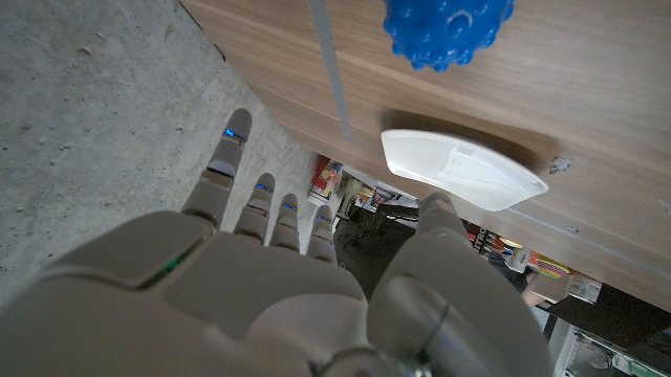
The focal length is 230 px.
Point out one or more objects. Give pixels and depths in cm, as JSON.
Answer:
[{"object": "ball", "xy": [449, 29], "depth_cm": 10.5}, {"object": "plate", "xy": [461, 180], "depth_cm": 36.5}]

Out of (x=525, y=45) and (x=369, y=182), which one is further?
(x=369, y=182)

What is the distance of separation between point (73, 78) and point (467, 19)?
0.369m

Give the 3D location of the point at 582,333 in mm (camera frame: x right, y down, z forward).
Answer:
(2023, 1038, 1871)

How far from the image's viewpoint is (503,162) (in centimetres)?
25.0

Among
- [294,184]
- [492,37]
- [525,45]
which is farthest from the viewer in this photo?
[294,184]

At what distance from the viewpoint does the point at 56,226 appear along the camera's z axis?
0.286m

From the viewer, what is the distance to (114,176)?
32.5 cm

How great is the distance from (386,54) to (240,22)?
0.188m

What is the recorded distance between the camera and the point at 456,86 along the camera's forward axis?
21.6 centimetres

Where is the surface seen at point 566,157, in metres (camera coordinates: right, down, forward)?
(0.238, -0.034, 0.234)

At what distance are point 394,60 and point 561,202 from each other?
12.10 inches

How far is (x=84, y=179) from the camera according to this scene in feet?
0.963

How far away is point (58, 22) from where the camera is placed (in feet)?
0.735

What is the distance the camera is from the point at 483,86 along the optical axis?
0.201m

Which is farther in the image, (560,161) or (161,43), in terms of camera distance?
(161,43)

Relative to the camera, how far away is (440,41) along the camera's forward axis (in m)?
0.111

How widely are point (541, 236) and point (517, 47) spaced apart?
0.499m
